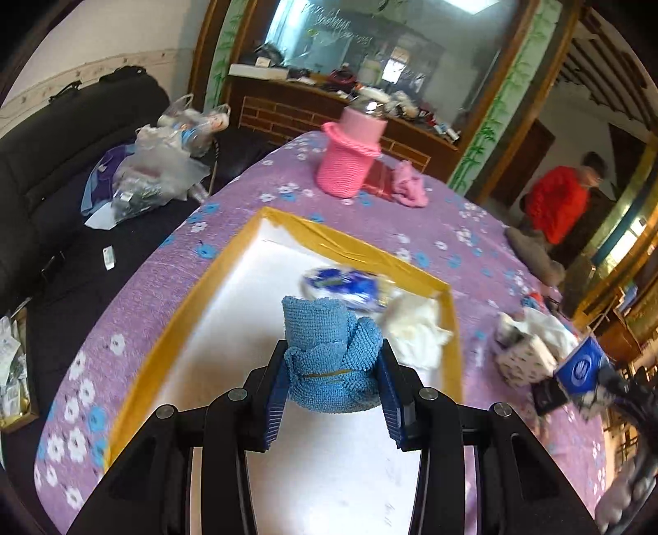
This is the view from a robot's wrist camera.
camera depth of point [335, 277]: 24 centimeters
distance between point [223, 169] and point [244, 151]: 14 centimeters
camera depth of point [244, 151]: 92 centimeters
